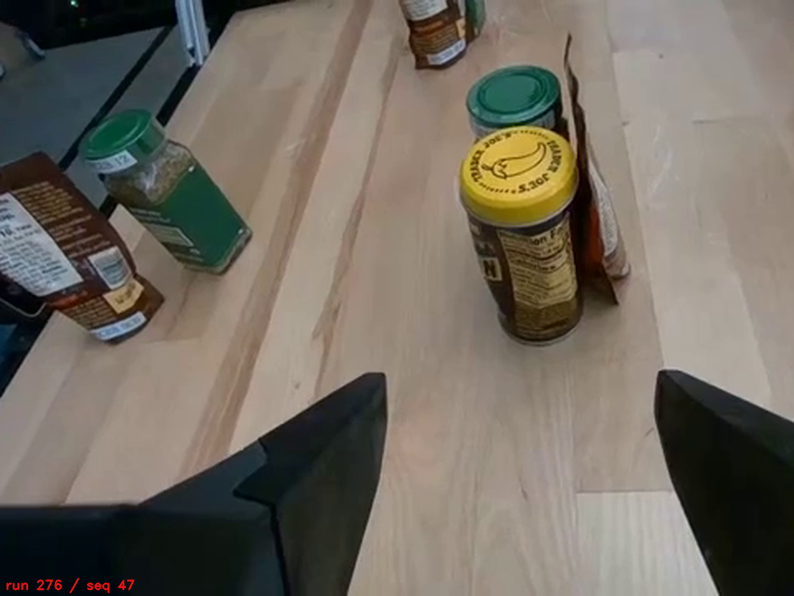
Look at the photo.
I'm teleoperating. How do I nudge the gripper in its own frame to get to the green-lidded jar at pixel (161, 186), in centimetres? left: 19.6, then up: 0.8, then forward: 22.4
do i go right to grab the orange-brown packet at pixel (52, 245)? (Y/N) N.
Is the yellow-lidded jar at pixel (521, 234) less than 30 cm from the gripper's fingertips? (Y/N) Y.
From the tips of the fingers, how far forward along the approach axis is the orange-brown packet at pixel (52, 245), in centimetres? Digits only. 20.7
